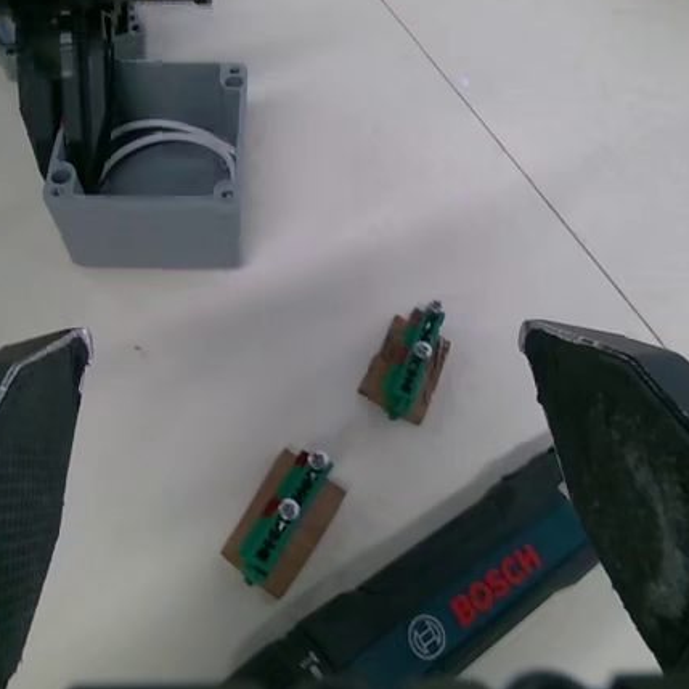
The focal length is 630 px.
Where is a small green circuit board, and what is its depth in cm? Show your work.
Location: (281, 517)
Endpoints: (244, 577), (321, 453)
Size in the image = √((321 − 244)² + (577 − 453)²) = 146 px
Real size ≈ 4.8 cm
Distance from the camera = focal length × real size ÷ size in the image = 630 × 4.8 ÷ 146 = 20.7 cm
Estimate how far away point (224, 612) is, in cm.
20.3
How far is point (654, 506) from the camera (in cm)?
7.1
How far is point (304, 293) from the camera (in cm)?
25.9
